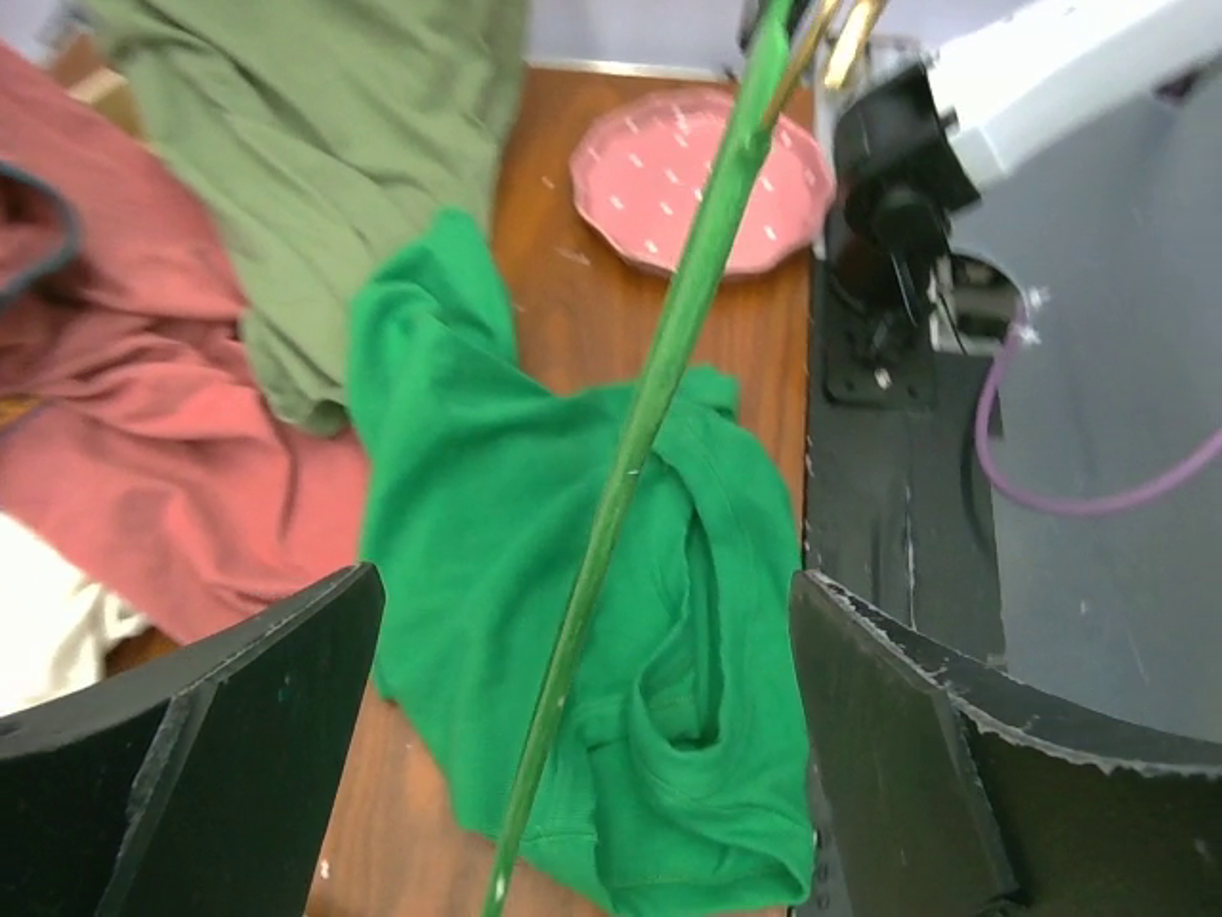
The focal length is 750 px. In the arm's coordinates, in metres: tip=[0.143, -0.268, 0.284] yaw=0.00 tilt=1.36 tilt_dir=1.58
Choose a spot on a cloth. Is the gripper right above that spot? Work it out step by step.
Cloth: at (673, 793)
Going straight down, the gripper lands at: (628, 770)
Offset right in the picture ≈ 0.022 m
Offset up in the picture ≈ -0.014 m
Picture right, in the arm's axes = (cos(yaw), sin(yaw)) = (cos(0.00), sin(0.00)) = (1.000, 0.000)
Picture up, in the arm's axes = (-sin(yaw), cos(yaw)) = (0.000, 1.000)
Move = offset right × picture right + offset up × picture up = 0.022 × (1.000, 0.000) + (-0.014) × (0.000, 1.000) = (0.022, -0.014) m
Target = tip + move = (0.143, -0.268) + (0.022, -0.014) = (0.165, -0.282) m
Length of the move = √(0.022² + (-0.014)²) = 0.026 m
Lined up (within 0.02 m)? 0.026 ≥ 0.02, so no
